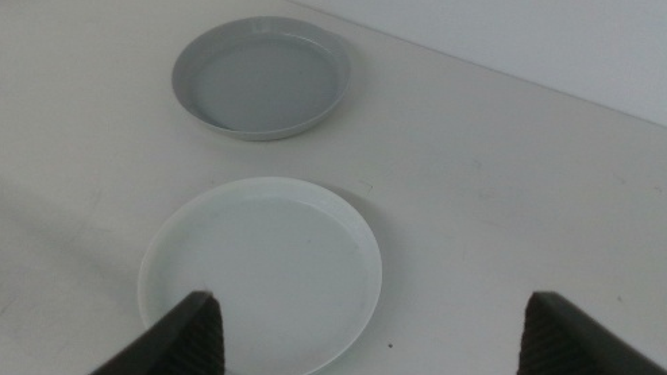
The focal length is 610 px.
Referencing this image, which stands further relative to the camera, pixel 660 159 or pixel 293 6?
pixel 293 6

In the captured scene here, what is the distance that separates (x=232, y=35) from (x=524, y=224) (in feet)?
1.26

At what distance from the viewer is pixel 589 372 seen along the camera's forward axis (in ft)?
0.30

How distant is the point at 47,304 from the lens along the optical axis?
500mm

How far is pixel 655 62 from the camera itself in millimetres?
567

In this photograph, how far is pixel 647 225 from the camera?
0.53 metres

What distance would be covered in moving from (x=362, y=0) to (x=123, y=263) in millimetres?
391

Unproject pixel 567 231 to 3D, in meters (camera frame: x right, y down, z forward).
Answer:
(0.203, 0.038, 0.529)

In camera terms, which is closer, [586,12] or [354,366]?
[354,366]

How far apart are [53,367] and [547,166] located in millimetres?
452

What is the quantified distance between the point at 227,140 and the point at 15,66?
0.27m

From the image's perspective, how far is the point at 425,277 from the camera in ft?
1.66

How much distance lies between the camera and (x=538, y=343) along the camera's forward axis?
110 mm

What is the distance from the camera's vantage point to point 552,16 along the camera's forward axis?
58.8 cm

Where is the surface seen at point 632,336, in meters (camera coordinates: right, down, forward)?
(0.228, 0.113, 0.468)

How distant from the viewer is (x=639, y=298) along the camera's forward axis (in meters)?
0.49

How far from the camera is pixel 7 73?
675mm

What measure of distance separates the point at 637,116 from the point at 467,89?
0.559 ft

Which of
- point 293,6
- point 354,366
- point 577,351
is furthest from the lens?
point 293,6

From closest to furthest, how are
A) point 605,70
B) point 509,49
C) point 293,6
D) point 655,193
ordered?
point 655,193 → point 605,70 → point 509,49 → point 293,6

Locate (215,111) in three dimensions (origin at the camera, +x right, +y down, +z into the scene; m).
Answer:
(-0.122, -0.079, 0.631)

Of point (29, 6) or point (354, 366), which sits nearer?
point (354, 366)

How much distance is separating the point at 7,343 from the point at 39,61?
0.34m
